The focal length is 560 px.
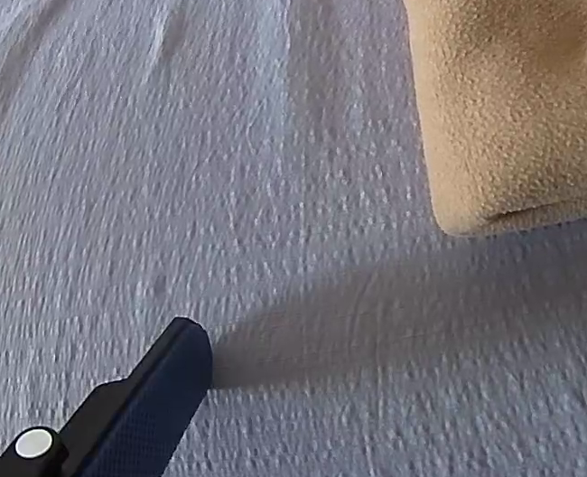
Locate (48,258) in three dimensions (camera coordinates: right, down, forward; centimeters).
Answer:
(-7.2, 0.8, 15.1)

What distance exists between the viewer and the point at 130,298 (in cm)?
13.7

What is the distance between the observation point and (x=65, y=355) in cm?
13.5

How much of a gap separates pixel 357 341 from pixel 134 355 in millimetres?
54

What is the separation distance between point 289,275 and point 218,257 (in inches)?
0.73

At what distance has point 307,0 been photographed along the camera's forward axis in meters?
0.173

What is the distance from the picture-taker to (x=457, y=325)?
115 mm

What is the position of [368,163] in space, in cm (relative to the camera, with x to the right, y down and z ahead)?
(1.9, -1.9, 13.9)

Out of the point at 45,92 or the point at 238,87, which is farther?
the point at 45,92

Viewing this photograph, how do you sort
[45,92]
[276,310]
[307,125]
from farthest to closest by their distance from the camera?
1. [45,92]
2. [307,125]
3. [276,310]

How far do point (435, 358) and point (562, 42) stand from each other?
73 mm

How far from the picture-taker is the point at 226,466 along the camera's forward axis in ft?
0.373

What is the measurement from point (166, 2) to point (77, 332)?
12.4 cm

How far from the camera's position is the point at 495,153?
98 mm

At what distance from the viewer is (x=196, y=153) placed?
0.506ft

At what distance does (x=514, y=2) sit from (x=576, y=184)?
0.043 m

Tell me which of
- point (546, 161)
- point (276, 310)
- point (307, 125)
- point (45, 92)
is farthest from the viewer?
point (45, 92)

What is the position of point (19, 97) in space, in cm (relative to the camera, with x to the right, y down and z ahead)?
(-10.8, -4.8, 19.0)

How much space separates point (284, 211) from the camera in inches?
5.40

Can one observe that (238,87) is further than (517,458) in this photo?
Yes

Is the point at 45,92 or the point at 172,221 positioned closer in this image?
the point at 172,221

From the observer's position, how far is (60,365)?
0.135 metres

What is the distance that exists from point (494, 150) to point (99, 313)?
4.05 inches
